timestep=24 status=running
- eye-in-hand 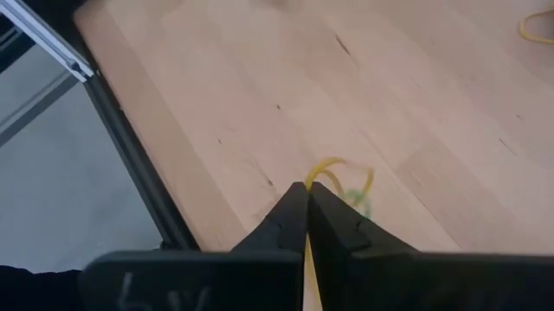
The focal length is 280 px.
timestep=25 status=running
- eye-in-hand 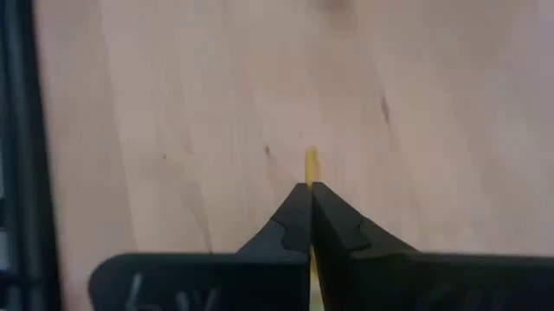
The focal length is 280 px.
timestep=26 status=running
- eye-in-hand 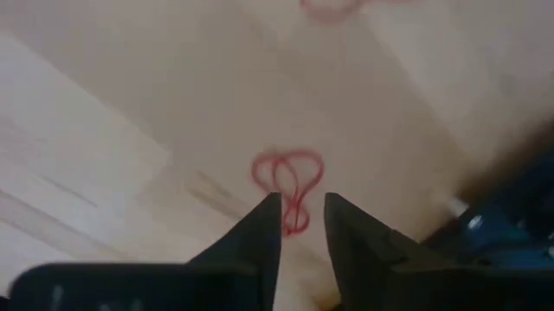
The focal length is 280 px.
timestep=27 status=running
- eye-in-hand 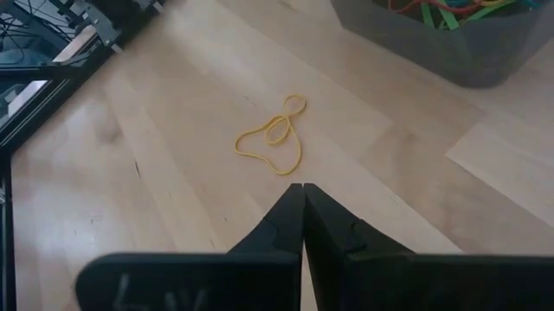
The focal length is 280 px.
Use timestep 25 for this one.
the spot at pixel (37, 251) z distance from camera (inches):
6.7
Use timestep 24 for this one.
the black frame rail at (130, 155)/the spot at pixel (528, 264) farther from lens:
black frame rail at (130, 155)
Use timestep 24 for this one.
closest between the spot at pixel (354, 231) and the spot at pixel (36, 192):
spot at pixel (354, 231)
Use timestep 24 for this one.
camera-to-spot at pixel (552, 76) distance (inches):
9.1
